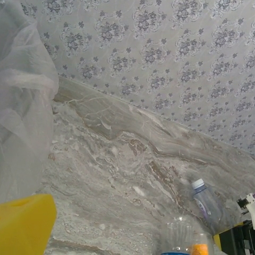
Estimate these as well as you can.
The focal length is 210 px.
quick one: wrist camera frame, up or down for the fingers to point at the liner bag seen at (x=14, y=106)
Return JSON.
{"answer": "up"}
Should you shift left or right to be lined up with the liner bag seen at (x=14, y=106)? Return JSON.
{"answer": "left"}
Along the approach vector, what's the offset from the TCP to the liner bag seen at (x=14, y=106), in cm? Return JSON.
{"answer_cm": 5}
